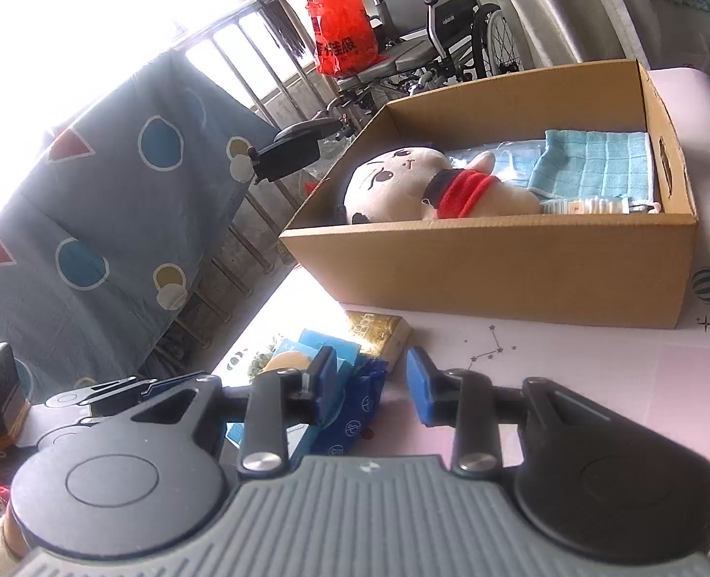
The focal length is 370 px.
Do you see a folded blue checked towel anywhere? Reply YES or NO.
Answer: YES
Is the spot at pixel (x=481, y=48) nearer the camera than the spot at pixel (x=351, y=134) is? Reply YES or NO.
Answer: YES
